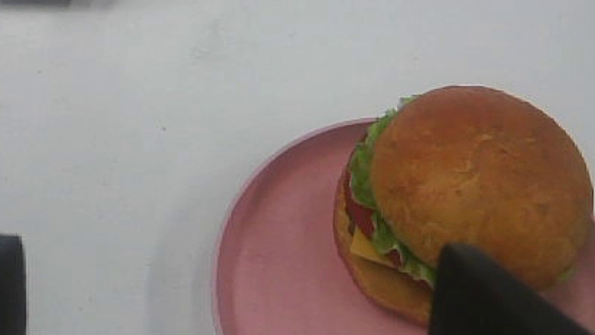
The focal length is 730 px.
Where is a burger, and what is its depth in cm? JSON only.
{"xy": [467, 203], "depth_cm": 31.0}
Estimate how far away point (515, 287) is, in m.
0.104
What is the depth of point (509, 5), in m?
0.545
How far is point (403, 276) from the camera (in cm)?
34.9
